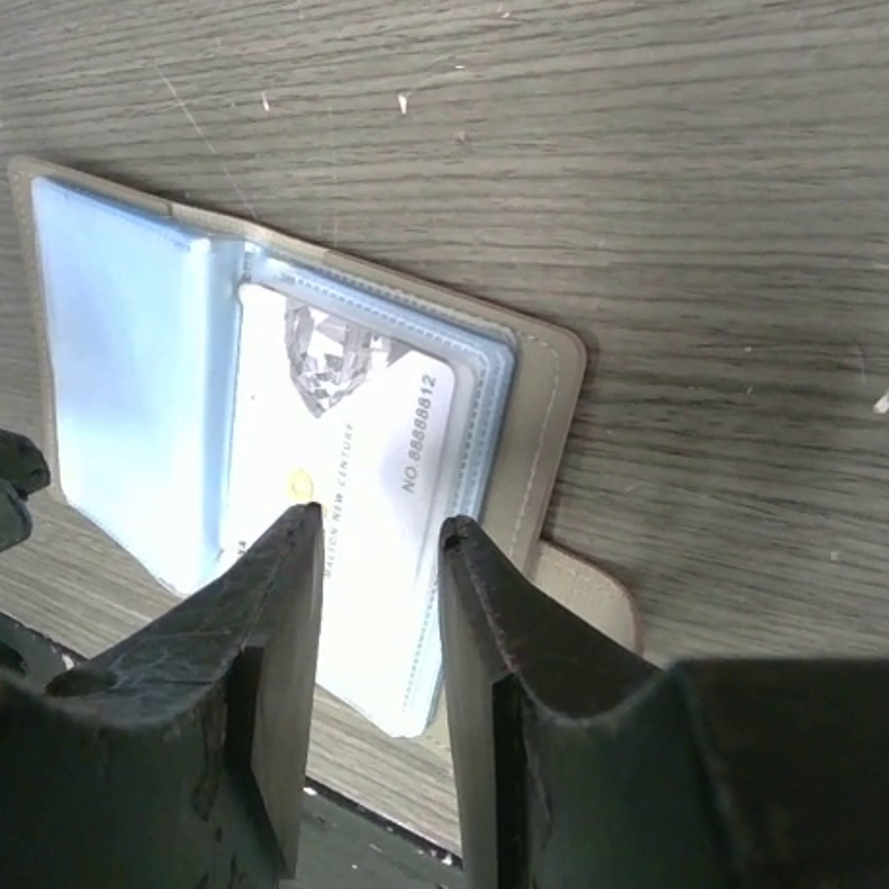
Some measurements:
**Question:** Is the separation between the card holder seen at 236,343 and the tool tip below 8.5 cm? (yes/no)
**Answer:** Yes.

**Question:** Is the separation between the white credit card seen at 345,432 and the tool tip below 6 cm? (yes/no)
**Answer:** Yes.

